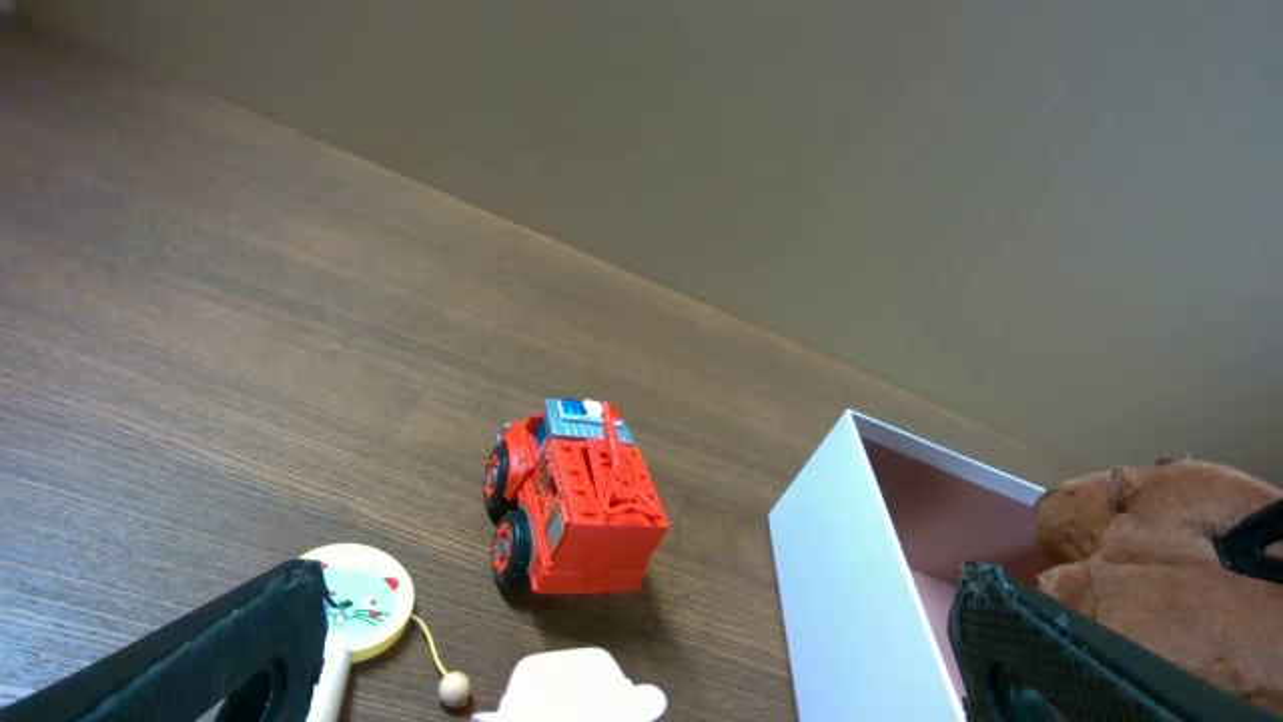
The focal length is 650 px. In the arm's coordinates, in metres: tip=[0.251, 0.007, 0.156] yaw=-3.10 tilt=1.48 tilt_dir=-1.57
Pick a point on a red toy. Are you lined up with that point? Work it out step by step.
Red toy: at (572, 498)
Going straight down, the gripper lands: below the picture
Offset right in the picture ≈ 0.016 m
Offset up in the picture ≈ 0.126 m
Picture right, in the arm's axes = (cos(yaw), sin(yaw)) = (cos(-3.10), sin(-3.10)) = (-0.999, -0.042)
Picture up, in the arm's axes = (-sin(yaw), cos(yaw)) = (0.042, -0.999)
Move = offset right × picture right + offset up × picture up = 0.016 × (-0.999, -0.042) + 0.126 × (0.042, -0.999) = (-0.011, -0.127) m
New position = tip + move = (0.251, 0.007) + (-0.011, -0.127) = (0.240, -0.120) m
Length of the move = √((-0.011)² + (-0.127)²) = 0.127 m
Lined up (within 0.02 m)? 0.127 ≥ 0.02, so no
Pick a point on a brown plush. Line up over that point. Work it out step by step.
Brown plush: at (1129, 520)
Going straight down, the gripper lands: below the picture
Offset right in the picture ≈ 0.241 m
Offset up in the picture ≈ 0.135 m
Picture right, in the arm's axes = (cos(yaw), sin(yaw)) = (cos(-3.10), sin(-3.10)) = (-0.999, -0.042)
Picture up, in the arm's axes = (-sin(yaw), cos(yaw)) = (0.042, -0.999)
Move = offset right × picture right + offset up × picture up = 0.241 × (-0.999, -0.042) + 0.135 × (0.042, -0.999) = (-0.235, -0.145) m
New position = tip + move = (0.251, 0.007) + (-0.235, -0.145) = (0.016, -0.138) m
Length of the move = √((-0.235)² + (-0.145)²) = 0.276 m
Lined up to begin with (within 0.02 m)? 0.276 ≥ 0.02, so no
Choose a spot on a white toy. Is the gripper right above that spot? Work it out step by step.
White toy: at (568, 684)
Going straight down, the gripper lands: below the picture
Offset right in the picture ≈ 0.030 m
Offset up in the picture ≈ 0.065 m
Picture right, in the arm's axes = (cos(yaw), sin(yaw)) = (cos(-3.10), sin(-3.10)) = (-0.999, -0.042)
Picture up, in the arm's axes = (-sin(yaw), cos(yaw)) = (0.042, -0.999)
Move = offset right × picture right + offset up × picture up = 0.030 × (-0.999, -0.042) + 0.065 × (0.042, -0.999) = (-0.027, -0.066) m
New position = tip + move = (0.251, 0.007) + (-0.027, -0.066) = (0.224, -0.059) m
Length of the move = √((-0.027)² + (-0.066)²) = 0.071 m
Lined up (within 0.02 m)? 0.071 ≥ 0.02, so no
